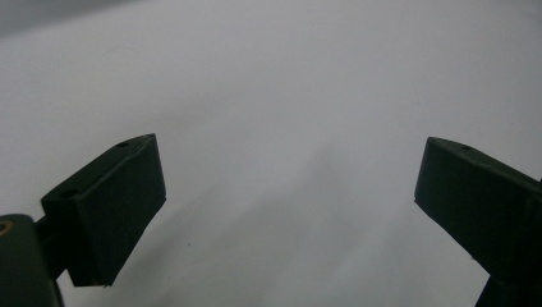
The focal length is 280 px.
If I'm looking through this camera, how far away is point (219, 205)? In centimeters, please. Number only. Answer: 12.6
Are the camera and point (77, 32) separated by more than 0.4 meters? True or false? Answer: False
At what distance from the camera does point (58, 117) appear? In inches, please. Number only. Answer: 5.2
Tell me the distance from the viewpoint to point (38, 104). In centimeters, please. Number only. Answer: 13.5
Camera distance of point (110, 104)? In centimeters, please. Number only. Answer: 14.2
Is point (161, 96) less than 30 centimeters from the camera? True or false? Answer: True
